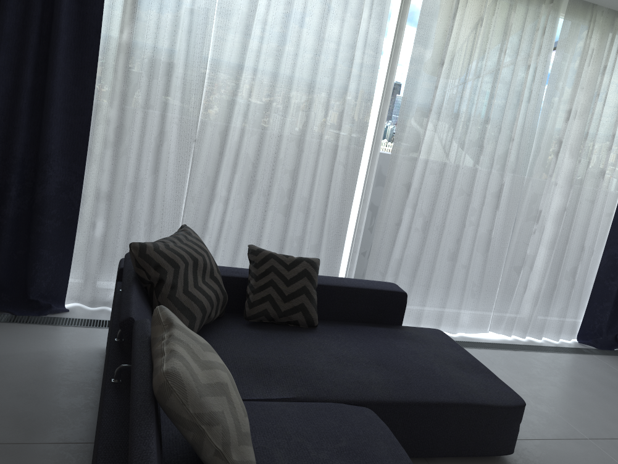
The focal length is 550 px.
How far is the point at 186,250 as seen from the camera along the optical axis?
2.52 metres

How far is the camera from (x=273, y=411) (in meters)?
2.09

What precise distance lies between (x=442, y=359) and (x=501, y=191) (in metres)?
1.58

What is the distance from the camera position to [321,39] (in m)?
3.31

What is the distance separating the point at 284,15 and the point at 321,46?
0.96ft

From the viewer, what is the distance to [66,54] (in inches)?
115

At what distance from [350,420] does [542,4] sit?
309 cm

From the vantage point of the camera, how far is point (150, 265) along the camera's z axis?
2.32 metres

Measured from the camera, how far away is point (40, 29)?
9.40ft

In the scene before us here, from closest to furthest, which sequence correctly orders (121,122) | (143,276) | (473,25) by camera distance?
(143,276)
(121,122)
(473,25)

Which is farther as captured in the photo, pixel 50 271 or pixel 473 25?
pixel 473 25

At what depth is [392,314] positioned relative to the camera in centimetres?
326

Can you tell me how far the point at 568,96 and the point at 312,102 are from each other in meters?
1.93

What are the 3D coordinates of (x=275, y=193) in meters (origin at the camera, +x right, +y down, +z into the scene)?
(-0.22, -0.25, 3.57)

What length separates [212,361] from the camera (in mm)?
1683

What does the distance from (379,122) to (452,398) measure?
75.5 inches

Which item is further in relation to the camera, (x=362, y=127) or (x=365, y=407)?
(x=362, y=127)

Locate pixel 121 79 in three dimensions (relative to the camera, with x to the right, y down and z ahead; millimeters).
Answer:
(-1080, -875, 3067)

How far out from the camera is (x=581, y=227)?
4280 mm

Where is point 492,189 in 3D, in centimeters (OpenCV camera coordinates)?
(134, -31, 397)

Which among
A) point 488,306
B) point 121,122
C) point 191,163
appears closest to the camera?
point 121,122

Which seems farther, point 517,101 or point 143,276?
point 517,101

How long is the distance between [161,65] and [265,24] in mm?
672
